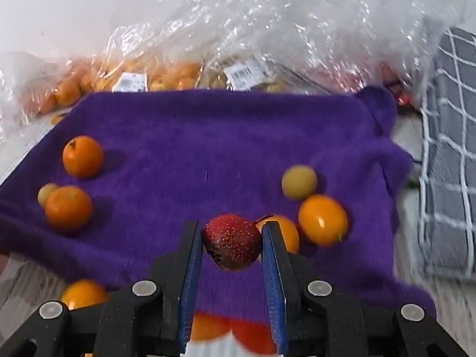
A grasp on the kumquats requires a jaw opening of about 3.1cm.
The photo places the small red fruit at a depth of 11.6cm.
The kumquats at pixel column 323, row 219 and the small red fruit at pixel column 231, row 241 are 9.6cm apart.
